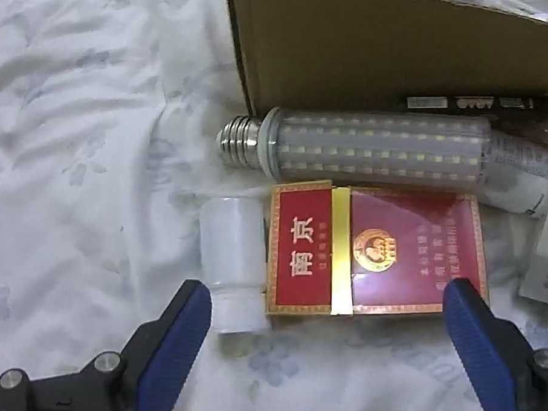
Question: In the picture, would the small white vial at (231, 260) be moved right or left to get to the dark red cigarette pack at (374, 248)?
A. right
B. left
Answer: A

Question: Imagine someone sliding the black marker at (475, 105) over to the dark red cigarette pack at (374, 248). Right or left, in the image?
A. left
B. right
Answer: A

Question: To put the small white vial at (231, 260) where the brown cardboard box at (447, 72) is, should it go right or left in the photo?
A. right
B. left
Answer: A

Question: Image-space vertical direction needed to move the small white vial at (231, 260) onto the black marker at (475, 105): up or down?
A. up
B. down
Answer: A

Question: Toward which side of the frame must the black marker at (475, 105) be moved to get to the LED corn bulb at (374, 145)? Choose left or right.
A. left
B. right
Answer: A

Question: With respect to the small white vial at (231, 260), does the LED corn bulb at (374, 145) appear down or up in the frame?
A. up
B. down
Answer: A

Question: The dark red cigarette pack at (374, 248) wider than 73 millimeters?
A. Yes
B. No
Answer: B

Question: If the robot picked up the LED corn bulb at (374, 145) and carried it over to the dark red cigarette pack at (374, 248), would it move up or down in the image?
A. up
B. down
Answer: B

